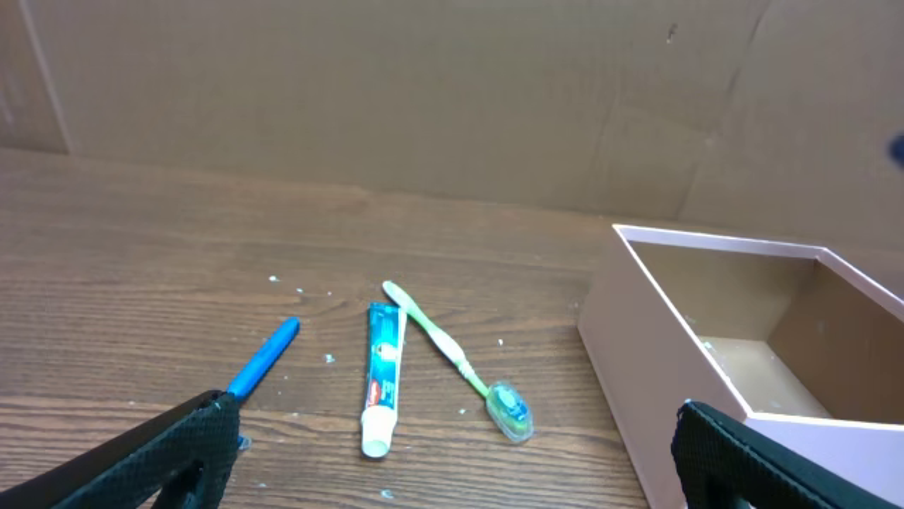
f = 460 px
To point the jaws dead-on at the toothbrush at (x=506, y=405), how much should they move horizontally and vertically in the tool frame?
It's 3.4 cm right and 14.6 cm down in the gripper's frame.

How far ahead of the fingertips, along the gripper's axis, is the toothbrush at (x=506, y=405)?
I'd say 15.4 cm.

